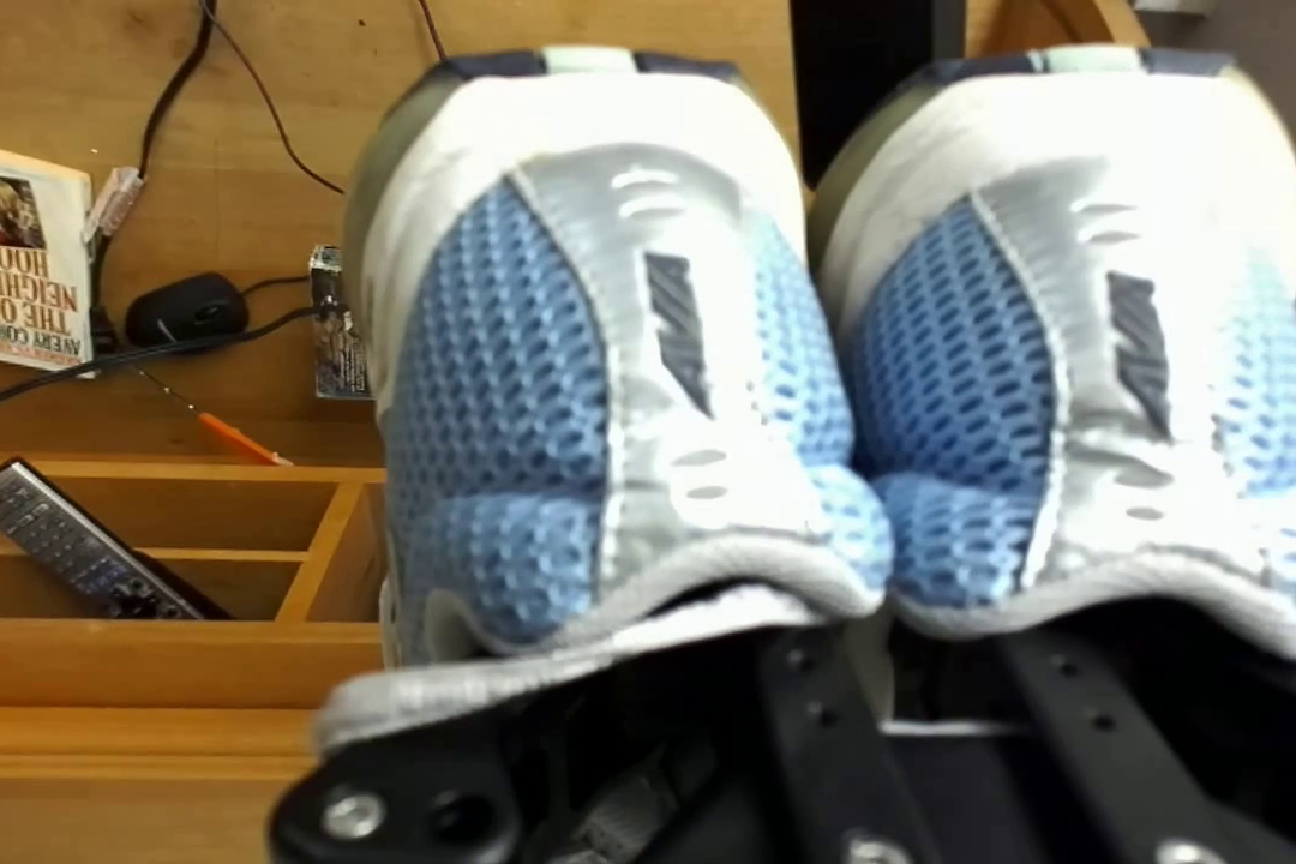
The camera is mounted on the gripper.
> How far is the orange-handled screwdriver from where the picture was taken in centimetres? Just the number.
79.2
> Set the gripper width for the black mouse: how wide is it in centimetres? Just the number.
4.7
> How long is the black mouse from one end to the other in centimetres? Just the number.
9.7
> How far is the orange-handled screwdriver @ (x=227, y=433) located from the black mouse @ (x=190, y=310) in centimetres? Just the number.
13.1
